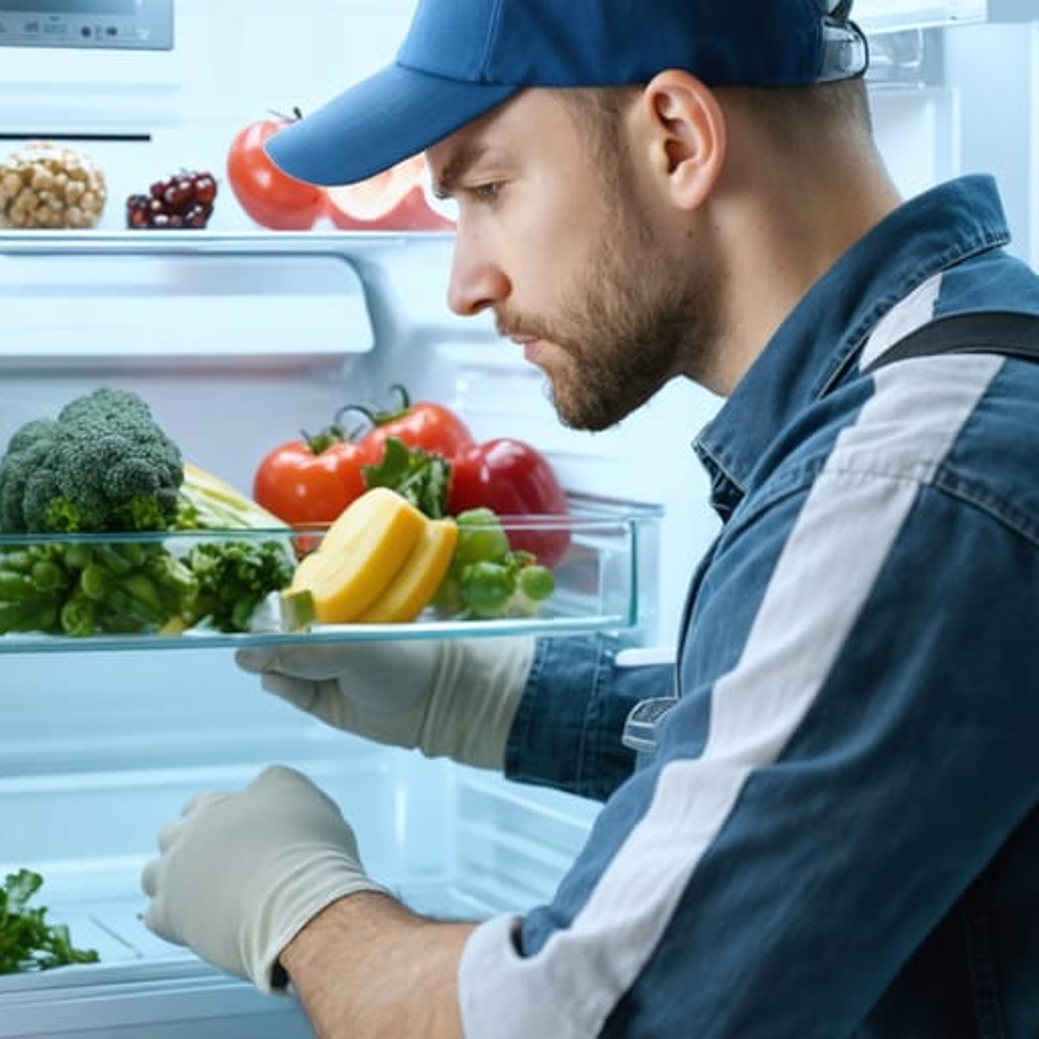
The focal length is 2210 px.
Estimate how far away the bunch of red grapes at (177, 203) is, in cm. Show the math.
Edges: (126, 200), (217, 199)
Physical span ~ 7.8 cm
Apparent span = sqrt((217 - 126)**2 + (200 - 199)**2) = 91 px
Distance = focal length * physical span / apparent span = 2210 * 7.8 / 91 = 189.4 cm
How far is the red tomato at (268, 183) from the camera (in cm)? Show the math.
Edges: (246, 126), (303, 231)
Physical span ~ 10.5 cm
Apparent span = sqrt((303 - 246)**2 + (231 - 126)**2) = 119 px
Distance = focal length * physical span / apparent span = 2210 * 10.5 / 119 = 195.0 cm
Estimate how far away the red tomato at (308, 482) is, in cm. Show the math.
Edges: (252, 482), (364, 482)
Physical span ~ 9.6 cm
Apparent span = 364 - 252 = 112 px
Distance = focal length * physical span / apparent span = 2210 * 9.6 / 112 = 189.4 cm
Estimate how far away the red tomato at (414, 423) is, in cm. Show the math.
Edges: (339, 418), (459, 416)
Physical span ~ 10.6 cm
Apparent span = sqrt((459 - 339)**2 + (418 - 416)**2) = 120 px
Distance = focal length * physical span / apparent span = 2210 * 10.6 / 120 = 195.2 cm
